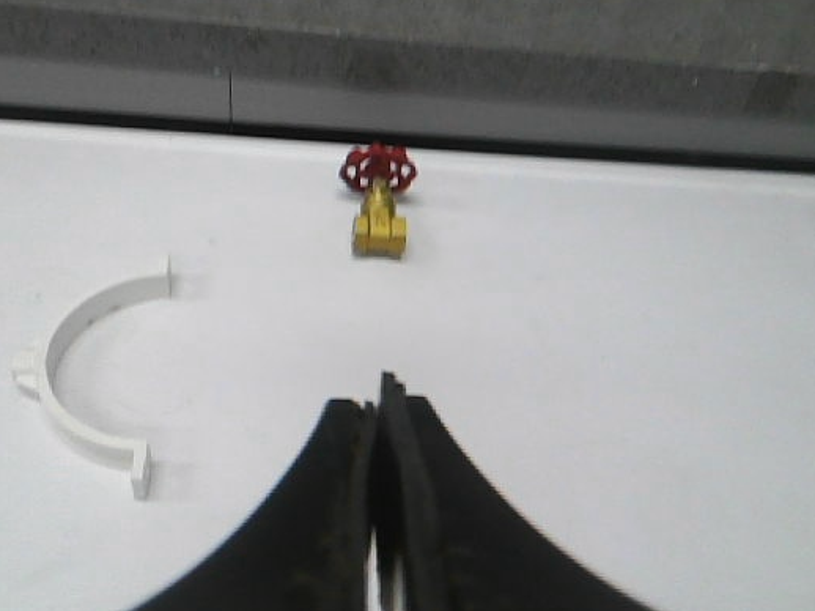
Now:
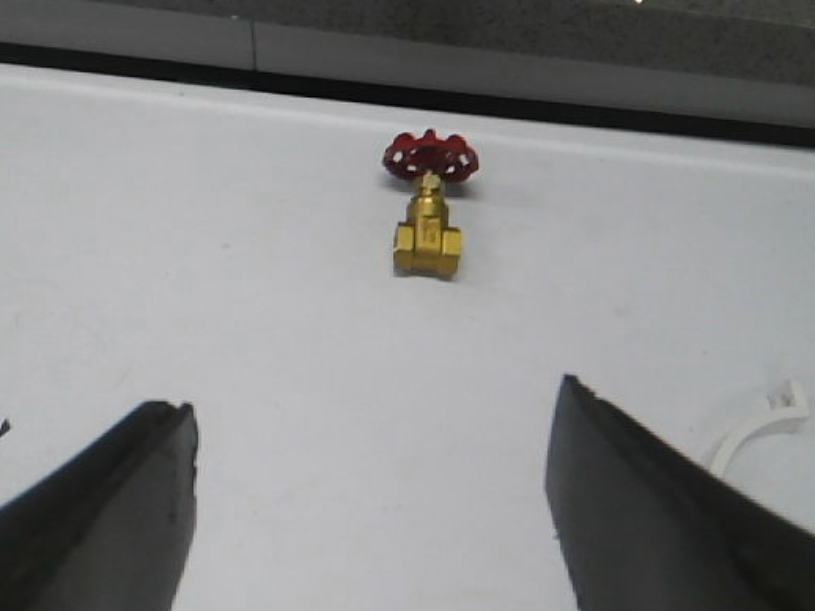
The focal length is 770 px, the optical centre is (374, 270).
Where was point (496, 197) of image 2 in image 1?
[433, 204]
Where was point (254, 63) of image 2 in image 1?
[230, 113]
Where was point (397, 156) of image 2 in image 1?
[350, 171]
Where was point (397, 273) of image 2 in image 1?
[355, 255]
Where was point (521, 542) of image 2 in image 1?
[469, 440]
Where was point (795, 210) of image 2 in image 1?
[671, 209]
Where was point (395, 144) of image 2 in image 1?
[348, 159]
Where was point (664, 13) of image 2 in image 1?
[549, 54]
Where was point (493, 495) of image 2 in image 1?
[443, 408]
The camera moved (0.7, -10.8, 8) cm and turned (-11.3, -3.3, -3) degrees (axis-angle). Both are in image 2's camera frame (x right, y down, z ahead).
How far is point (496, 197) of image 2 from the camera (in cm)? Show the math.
Match in image 1: (433, 204)
Lens distortion: small
Corrected for the turn = (433, 204) rotated by (11.3, 3.3, 3) degrees = (489, 50)
Parallax in y = 50 - 197 = -147 px
Pixels from centre = 50 - 270 = -220 px
Depth = (focal length * move down - pixels from centre * move ahead) / parallax = (770 * (-10.8) - (-220) * 8) / (-147) = (-8316 - (-1760)) / (-147) = -6556 / (-147) = 44.6 cm
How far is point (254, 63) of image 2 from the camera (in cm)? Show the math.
Match in image 1: (230, 113)
Lens distortion: small
Corrected for the turn = (230, 113) rotated by (11.3, 3.3, 3) degrees = (281, -59)
Parallax in y = -59 - 63 = -122 px
Pixels from centre = -59 - 270 = -329 px
Depth = (focal length * move down - pixels from centre * move ahead) / parallax = (770 * (-10.8) - (-329) * 8) / (-122) = (-8316 - (-2632)) / (-122) = -5684 / (-122) = 46.6 cm
